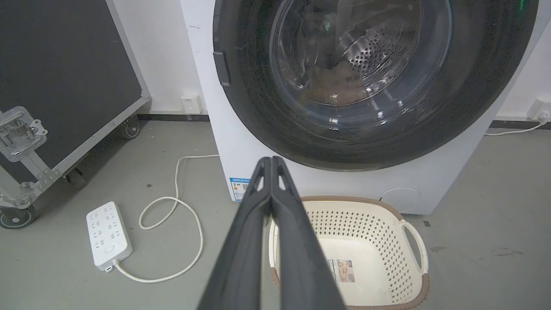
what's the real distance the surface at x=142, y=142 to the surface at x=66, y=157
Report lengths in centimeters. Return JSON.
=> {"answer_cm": 36.9}
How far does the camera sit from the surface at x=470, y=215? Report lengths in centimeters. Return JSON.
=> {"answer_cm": 62.4}
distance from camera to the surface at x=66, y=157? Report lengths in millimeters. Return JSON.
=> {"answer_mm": 706}
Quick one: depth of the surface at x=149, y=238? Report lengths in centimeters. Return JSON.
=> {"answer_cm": 63.6}
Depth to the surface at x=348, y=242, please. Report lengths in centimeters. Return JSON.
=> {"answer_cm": 58.0}
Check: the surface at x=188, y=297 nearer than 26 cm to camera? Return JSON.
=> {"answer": false}
